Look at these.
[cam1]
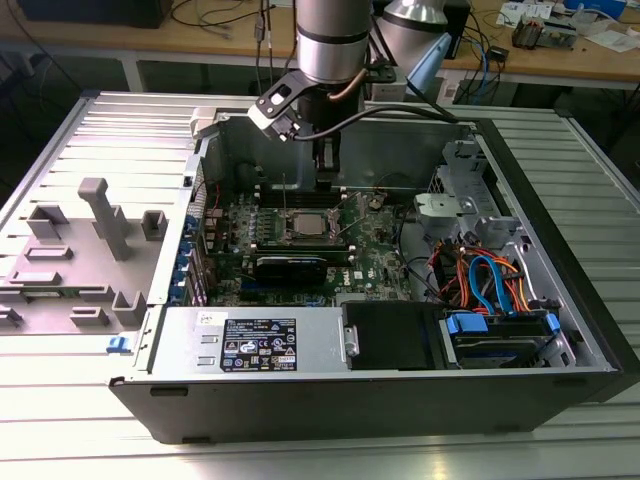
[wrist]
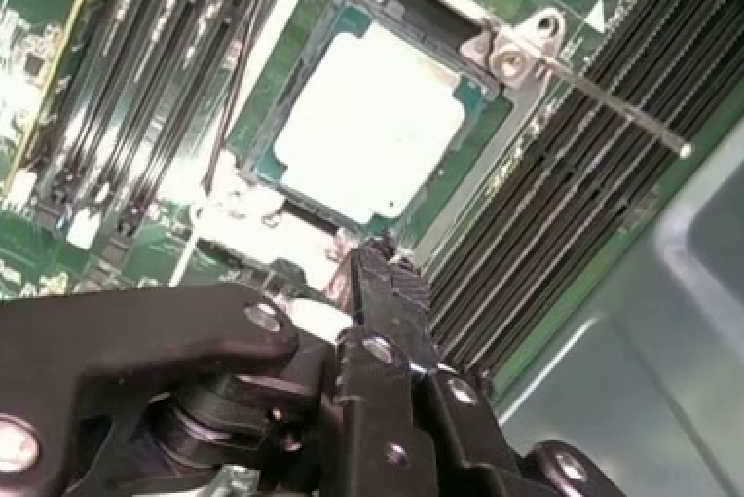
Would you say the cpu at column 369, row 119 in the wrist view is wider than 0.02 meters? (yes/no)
yes
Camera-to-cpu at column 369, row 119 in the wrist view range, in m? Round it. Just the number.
0.21
